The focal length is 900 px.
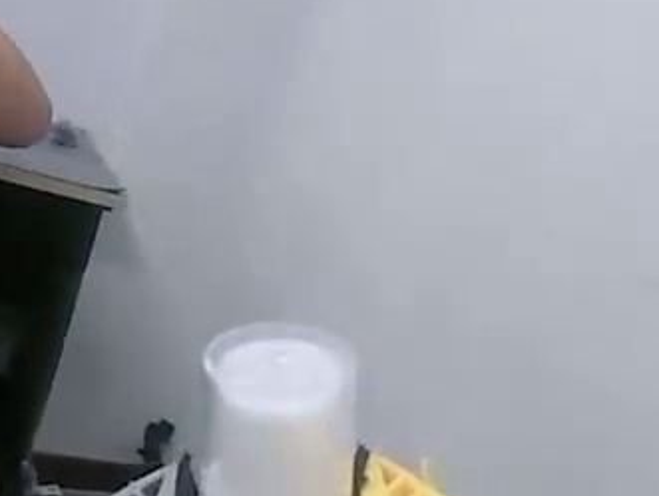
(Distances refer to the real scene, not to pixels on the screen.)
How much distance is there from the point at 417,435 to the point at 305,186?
0.490m

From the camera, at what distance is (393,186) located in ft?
4.114

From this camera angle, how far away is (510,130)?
1.081 metres

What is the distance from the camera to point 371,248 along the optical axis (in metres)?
1.268

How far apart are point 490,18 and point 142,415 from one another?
1029 mm

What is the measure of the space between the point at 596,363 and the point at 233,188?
34.77 inches

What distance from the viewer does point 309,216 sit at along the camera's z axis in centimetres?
142.3

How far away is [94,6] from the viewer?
1.669m

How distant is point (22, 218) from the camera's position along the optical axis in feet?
5.123

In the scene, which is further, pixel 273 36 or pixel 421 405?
pixel 273 36

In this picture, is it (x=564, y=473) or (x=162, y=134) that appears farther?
(x=162, y=134)

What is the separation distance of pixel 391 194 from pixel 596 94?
1.133 feet

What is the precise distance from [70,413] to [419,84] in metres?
0.977

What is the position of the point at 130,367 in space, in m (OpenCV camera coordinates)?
(-0.389, 0.233, 1.739)

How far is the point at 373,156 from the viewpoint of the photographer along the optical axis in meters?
1.303

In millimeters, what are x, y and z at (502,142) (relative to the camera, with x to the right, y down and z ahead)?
(203, -123, 1088)

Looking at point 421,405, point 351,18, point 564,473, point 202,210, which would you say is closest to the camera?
point 564,473

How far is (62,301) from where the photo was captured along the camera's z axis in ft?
5.340

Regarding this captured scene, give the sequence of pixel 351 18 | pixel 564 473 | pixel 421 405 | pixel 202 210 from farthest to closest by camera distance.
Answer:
pixel 202 210, pixel 351 18, pixel 421 405, pixel 564 473

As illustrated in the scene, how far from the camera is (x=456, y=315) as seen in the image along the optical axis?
1096mm

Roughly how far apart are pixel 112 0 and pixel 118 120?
210mm

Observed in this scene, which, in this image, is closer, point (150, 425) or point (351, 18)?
point (351, 18)

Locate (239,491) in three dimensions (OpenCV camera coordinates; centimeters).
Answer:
(-1.2, 3.2, 11.7)
